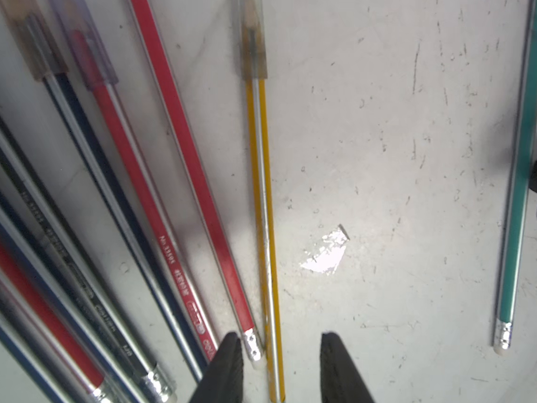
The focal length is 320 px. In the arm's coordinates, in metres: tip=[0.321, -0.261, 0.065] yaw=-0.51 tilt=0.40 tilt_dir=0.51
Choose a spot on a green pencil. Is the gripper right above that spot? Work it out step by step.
Green pencil: at (525, 135)
Going straight down, the gripper lands at: (266, 283)
Offset right in the image ≈ 0.129 m
Offset up in the image ≈ 0.057 m
Image right, in the arm's axes = (cos(yaw), sin(yaw)) = (cos(-0.51), sin(-0.51)) = (0.873, -0.488)
Image up, in the arm's axes = (-sin(yaw), cos(yaw)) = (0.488, 0.873)
Move = offset right · image right + offset up · image up = 0.129 · (0.873, -0.488) + 0.057 · (0.488, 0.873) = (0.140, -0.013) m
Target = tip + move = (0.321, -0.261) + (0.140, -0.013) = (0.461, -0.274) m
Distance to move = √(0.140² + (-0.013)²) = 0.141 m
Lined up (within 0.02 m)? 0.141 ≥ 0.02, so no
